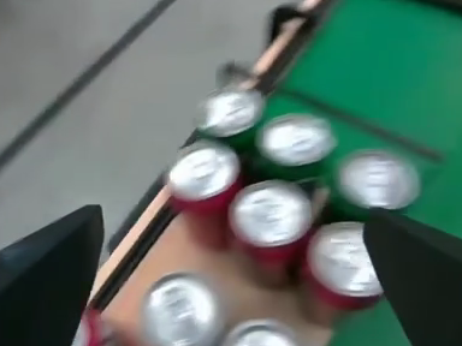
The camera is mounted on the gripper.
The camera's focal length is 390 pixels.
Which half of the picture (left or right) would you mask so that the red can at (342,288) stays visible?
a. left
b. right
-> a.
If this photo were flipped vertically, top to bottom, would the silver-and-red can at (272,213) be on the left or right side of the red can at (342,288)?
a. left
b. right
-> a.
